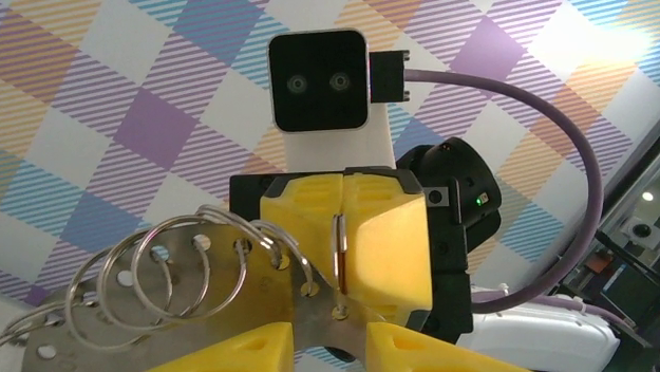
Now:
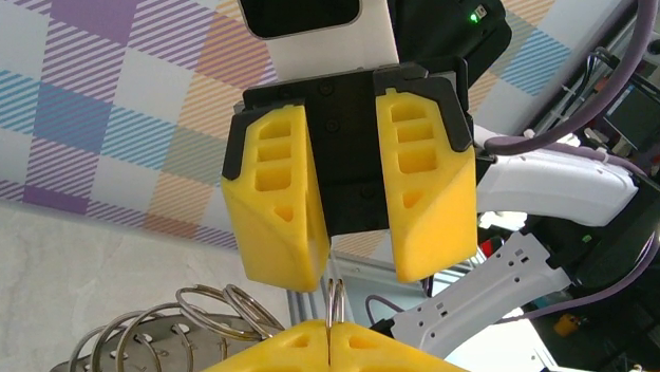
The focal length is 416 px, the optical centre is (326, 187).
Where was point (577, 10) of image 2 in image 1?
[566, 190]
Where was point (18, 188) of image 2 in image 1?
[26, 287]
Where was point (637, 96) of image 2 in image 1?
[631, 274]
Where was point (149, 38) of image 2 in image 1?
[190, 167]
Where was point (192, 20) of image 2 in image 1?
[231, 158]
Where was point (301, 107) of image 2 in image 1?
moved
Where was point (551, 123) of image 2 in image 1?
[550, 290]
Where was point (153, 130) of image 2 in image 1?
hidden
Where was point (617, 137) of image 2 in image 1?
[614, 310]
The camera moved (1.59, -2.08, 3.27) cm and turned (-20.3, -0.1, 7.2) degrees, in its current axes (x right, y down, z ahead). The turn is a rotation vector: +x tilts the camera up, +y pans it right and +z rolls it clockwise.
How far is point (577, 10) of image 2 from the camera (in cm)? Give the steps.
Match in image 1: (566, 190)
Lens distortion: small
Without the rotation = (566, 190) rotated by (20.3, 0.1, -7.2) degrees = (574, 3)
Shift in y = 3 - 10 = -7 px, too small to triangulate
Depth ≈ 61.9 cm
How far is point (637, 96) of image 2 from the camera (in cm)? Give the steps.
Match in image 1: (631, 274)
Lens distortion: small
Without the rotation = (631, 274) rotated by (20.3, 0.1, -7.2) degrees = (633, 86)
Shift in y = 86 - 96 = -10 px
Pixels from centre = 86 - 187 = -101 px
Depth = (focal length × move down - pixels from centre × move ahead) / shift = (416 × (-2.08) - (-101) × 3.27) / (-10) = (-865.28 - (-330.27)) / (-10) = -535.01 / (-10) = 53.5 cm
